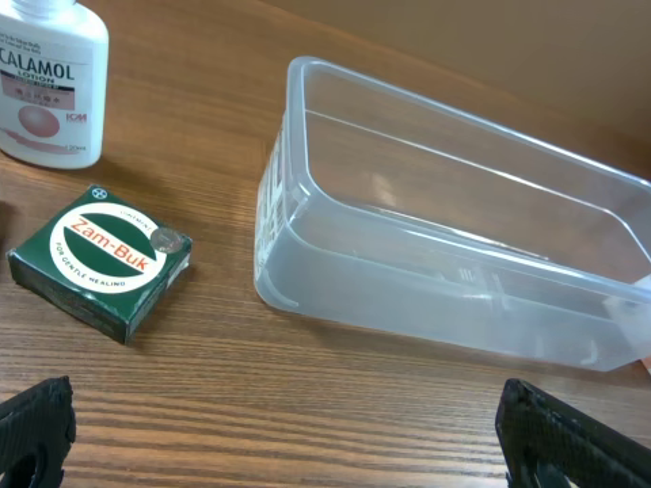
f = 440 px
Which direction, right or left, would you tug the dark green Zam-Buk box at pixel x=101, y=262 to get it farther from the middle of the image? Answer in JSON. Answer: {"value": "left"}
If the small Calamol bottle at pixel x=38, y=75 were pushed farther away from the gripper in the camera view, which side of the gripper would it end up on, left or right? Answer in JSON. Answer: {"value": "left"}
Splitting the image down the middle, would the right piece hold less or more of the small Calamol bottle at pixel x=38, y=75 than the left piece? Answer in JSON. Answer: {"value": "less"}
